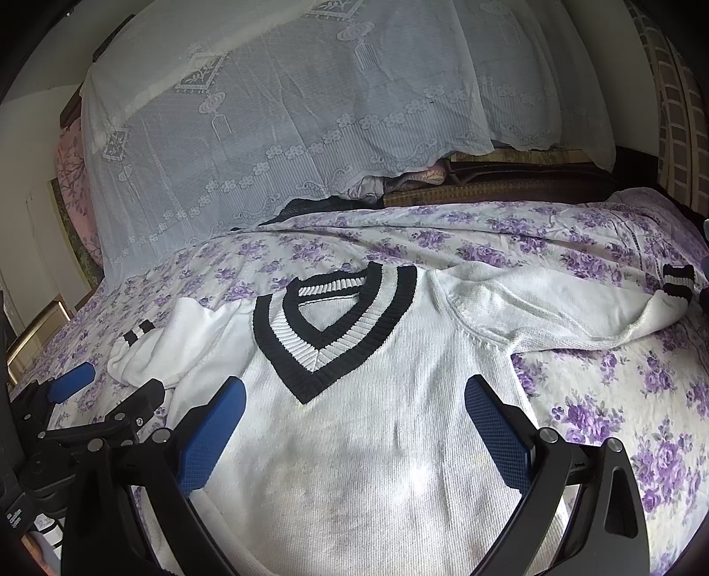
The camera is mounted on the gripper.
which is deeper point x=518, y=269 or point x=450, y=477 Point x=518, y=269.
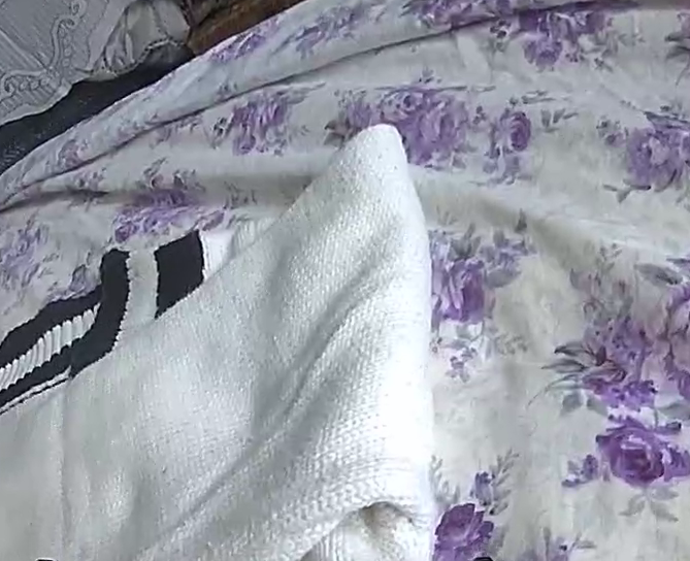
which is deeper point x=32, y=246 or point x=464, y=362 Point x=32, y=246.
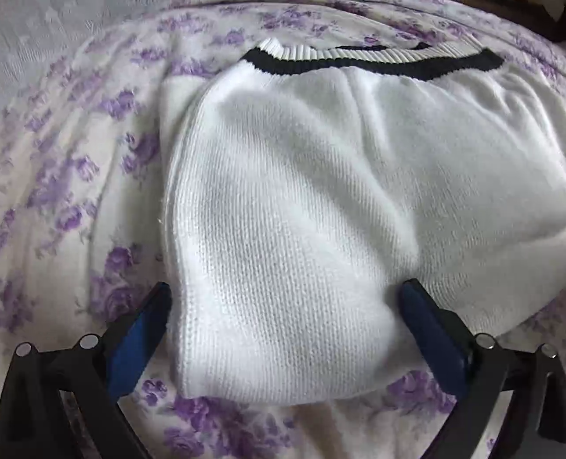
which is deeper point x=470, y=116 or point x=208, y=187 Point x=470, y=116.
